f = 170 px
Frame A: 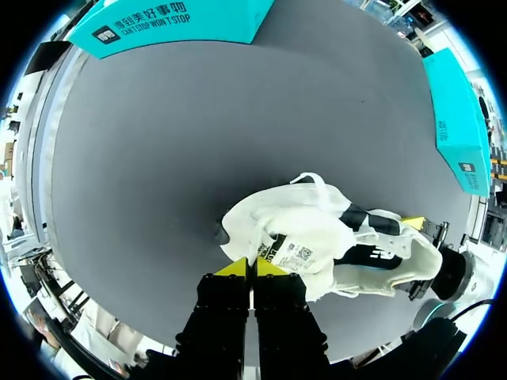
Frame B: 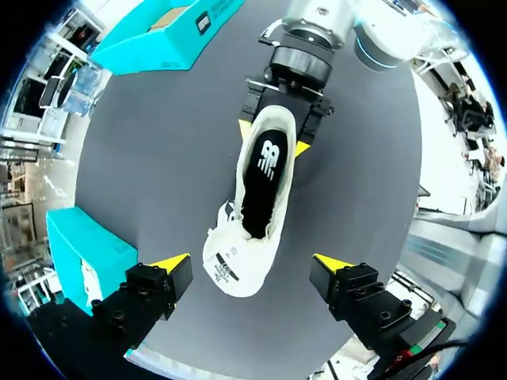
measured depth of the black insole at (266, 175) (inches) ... 10.3
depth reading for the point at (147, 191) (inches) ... 11.9
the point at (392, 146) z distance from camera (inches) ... 11.3
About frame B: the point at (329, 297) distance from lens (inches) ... 3.0
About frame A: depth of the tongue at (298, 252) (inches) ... 4.9
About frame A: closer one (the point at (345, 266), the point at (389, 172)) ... point at (345, 266)
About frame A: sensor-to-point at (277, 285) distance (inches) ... 3.2
